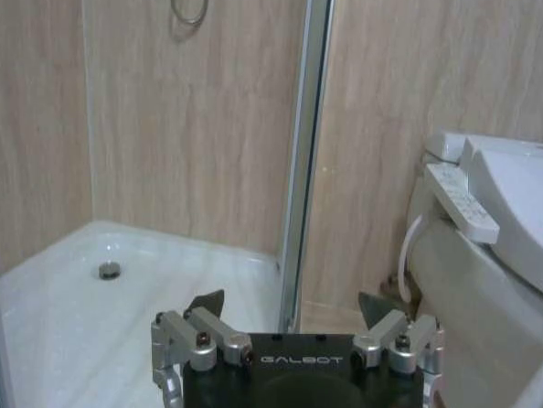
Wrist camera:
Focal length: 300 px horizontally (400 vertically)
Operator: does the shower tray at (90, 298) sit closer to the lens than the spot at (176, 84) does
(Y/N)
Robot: Y.
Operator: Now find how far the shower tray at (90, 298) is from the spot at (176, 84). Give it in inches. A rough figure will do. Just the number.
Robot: 24
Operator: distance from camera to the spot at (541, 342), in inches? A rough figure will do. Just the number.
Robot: 22
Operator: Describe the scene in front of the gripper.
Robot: This is a bathroom with beige, wood-look walls. A white shower tray with a metal drain is on the left, next to an upright metal-framed edge. On the right is a white toilet with a control panel on the side of its seat.
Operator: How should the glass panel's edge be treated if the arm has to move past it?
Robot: Move slowly and avoid bumping it.
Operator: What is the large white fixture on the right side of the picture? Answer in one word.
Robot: Toilet
